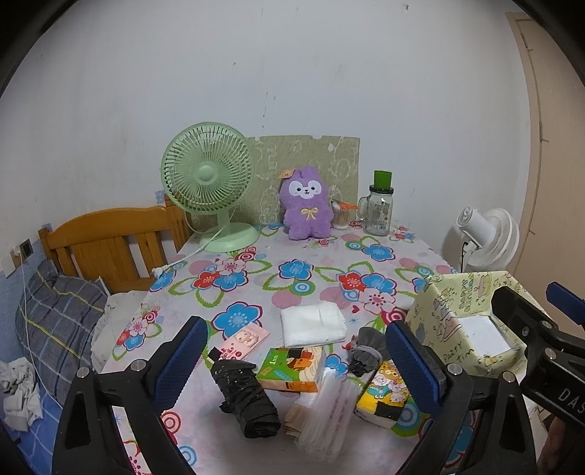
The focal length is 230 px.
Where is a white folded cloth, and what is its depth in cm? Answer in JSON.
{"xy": [314, 325], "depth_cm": 30.7}
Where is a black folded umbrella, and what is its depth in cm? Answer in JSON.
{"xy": [245, 396], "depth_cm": 20.2}
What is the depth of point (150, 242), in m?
0.680
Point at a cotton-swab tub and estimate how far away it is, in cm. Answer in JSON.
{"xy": [340, 216], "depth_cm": 65.2}
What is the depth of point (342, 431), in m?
0.174
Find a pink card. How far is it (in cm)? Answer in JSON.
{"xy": [242, 339], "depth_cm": 29.7}
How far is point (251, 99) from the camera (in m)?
0.542
